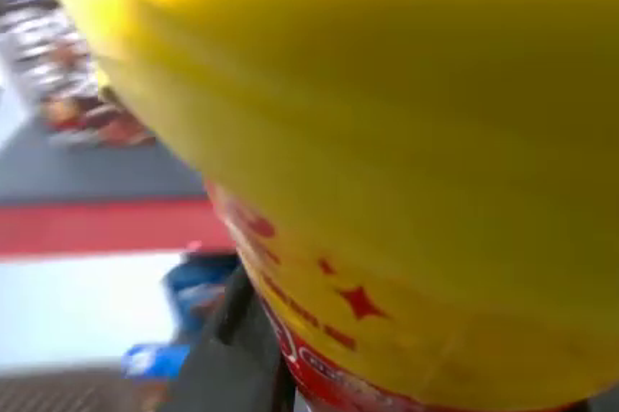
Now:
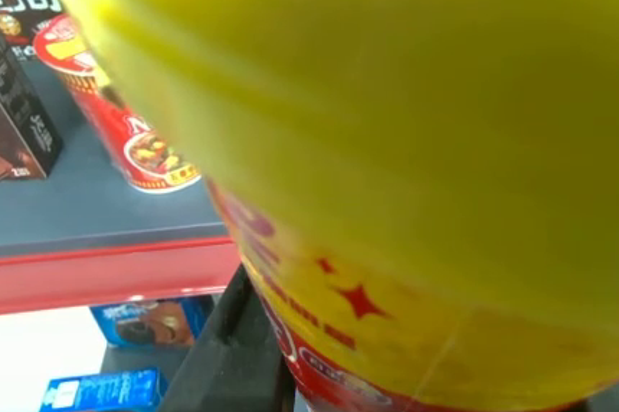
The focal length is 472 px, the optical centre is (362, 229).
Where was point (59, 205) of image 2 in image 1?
[167, 161]
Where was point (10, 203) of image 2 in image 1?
[126, 159]
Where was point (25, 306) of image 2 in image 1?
[129, 250]
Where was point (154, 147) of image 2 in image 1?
hidden
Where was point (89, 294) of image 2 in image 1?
[186, 243]
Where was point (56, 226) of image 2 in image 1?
[165, 178]
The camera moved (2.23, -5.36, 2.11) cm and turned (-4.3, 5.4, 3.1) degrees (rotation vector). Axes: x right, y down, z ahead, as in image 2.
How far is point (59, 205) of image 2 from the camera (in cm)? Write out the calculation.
Same point in image 1: (167, 161)
Lens distortion: small
With the camera's turn undone = (167, 161) rotated by (4.3, -5.4, -3.1) degrees = (105, 133)
Disparity in y = 133 - 205 = -72 px
Pixels from centre = 133 - 229 = -96 px
Depth = (focal length * move down - pixels from centre * move ahead) / disparity = (472 * (-5.36) - (-96) * 2.11) / (-72) = (-2529.92 - (-202.56)) / (-72) = -2327.36 / (-72) = 32.3 cm
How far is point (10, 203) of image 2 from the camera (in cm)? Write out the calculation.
Same point in image 1: (126, 159)
Lens distortion: small
With the camera's turn undone = (126, 159) rotated by (4.3, -5.4, -3.1) degrees = (59, 133)
Disparity in y = 133 - 203 = -70 px
Pixels from centre = 133 - 229 = -96 px
Depth = (focal length * move down - pixels from centre * move ahead) / disparity = (472 * (-5.36) - (-96) * 2.11) / (-70) = (-2529.92 - (-202.56)) / (-70) = -2327.36 / (-70) = 33.2 cm
